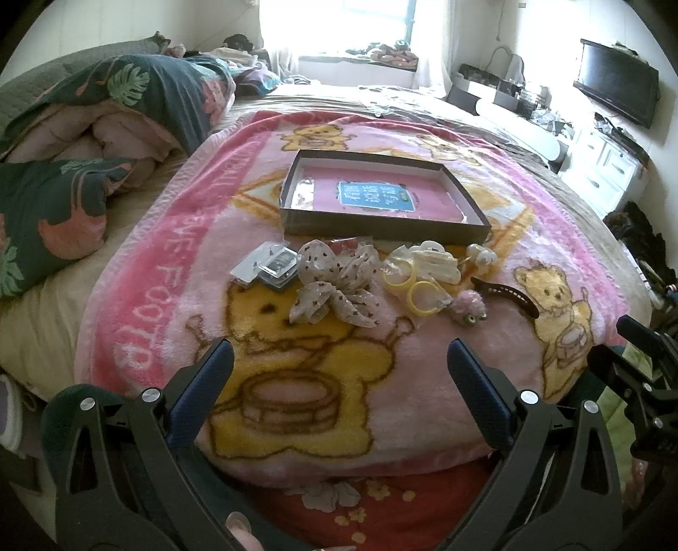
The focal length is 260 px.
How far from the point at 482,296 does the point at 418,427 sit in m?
0.170

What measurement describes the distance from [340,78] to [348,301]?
9.613ft

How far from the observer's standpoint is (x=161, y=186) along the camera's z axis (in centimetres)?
45.9

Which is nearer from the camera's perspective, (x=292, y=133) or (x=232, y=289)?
(x=232, y=289)

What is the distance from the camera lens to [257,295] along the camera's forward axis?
26.0 cm

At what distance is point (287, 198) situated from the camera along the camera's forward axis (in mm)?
362

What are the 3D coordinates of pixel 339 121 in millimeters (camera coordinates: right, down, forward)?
(2, -456, 712)

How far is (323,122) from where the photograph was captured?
72.6 centimetres

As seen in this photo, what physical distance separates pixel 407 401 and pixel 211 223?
13.62 inches

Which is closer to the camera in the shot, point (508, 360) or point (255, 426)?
point (255, 426)

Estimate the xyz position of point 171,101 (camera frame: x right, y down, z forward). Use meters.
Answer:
(-0.344, -0.348, 0.370)

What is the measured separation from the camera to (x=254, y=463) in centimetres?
18.5

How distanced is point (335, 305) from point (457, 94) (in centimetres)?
299.5

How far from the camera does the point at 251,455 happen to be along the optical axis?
0.185 metres

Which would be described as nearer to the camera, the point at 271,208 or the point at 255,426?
the point at 255,426

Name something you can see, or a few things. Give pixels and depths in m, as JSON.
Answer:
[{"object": "pink blanket", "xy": [423, 382], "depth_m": 0.221}, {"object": "dotted bow", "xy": [334, 283], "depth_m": 0.261}, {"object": "box", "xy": [383, 198], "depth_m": 0.414}]

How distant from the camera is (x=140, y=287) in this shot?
25.5 cm

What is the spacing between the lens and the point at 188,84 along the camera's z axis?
15.76 inches
